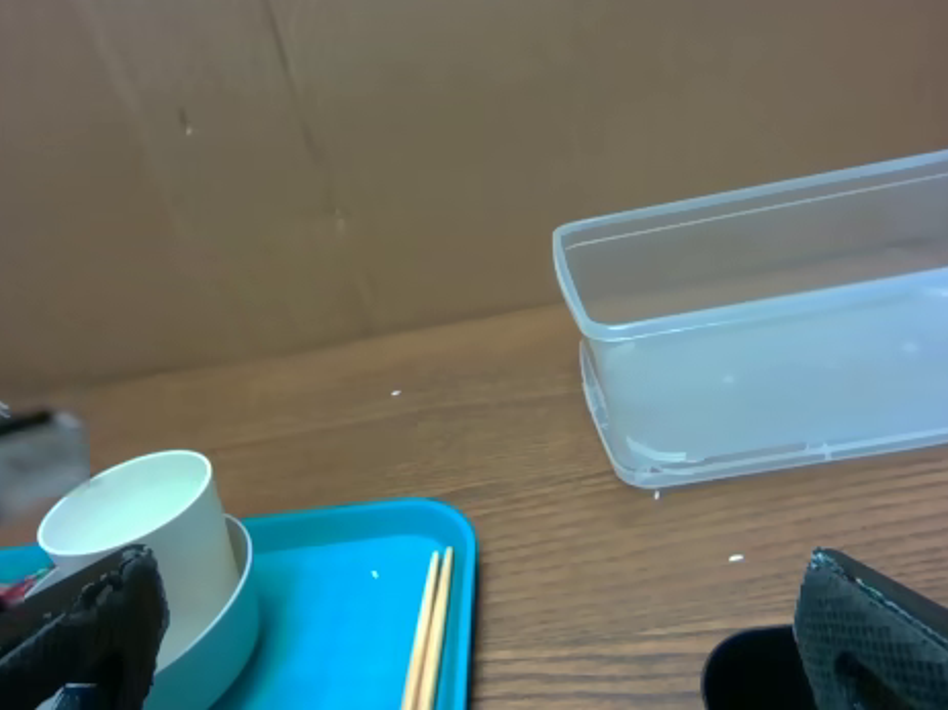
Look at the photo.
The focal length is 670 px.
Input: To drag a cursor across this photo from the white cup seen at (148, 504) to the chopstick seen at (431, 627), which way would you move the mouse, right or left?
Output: Right
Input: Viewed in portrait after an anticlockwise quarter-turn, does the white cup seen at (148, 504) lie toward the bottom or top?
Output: Bottom
